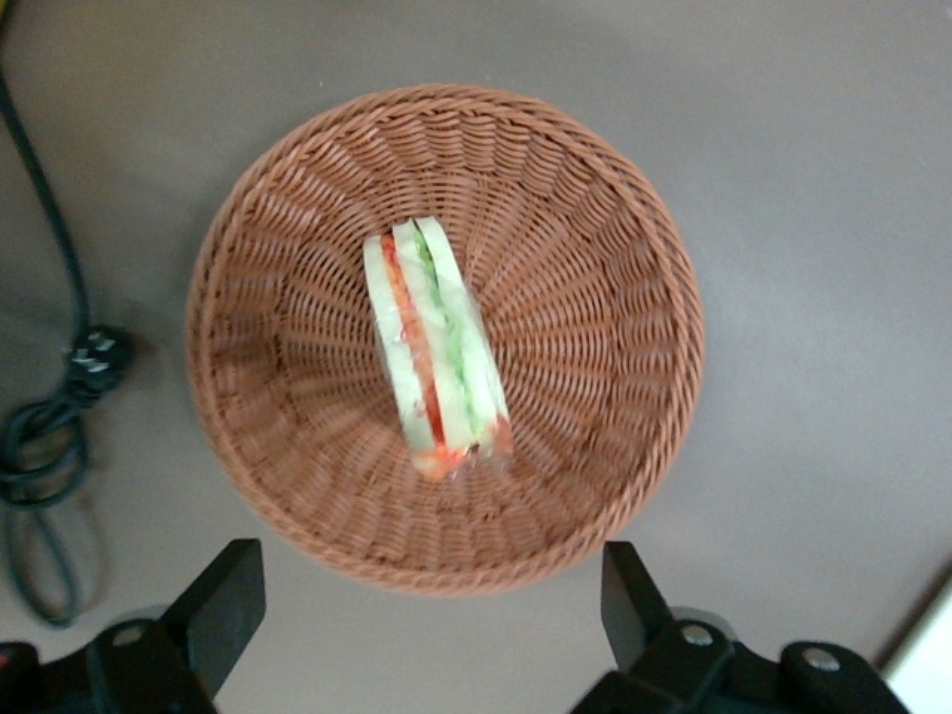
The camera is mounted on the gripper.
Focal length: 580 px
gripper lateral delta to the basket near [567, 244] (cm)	right 6.7
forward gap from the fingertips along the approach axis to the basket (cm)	20.8
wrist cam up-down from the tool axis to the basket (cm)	up 9.3
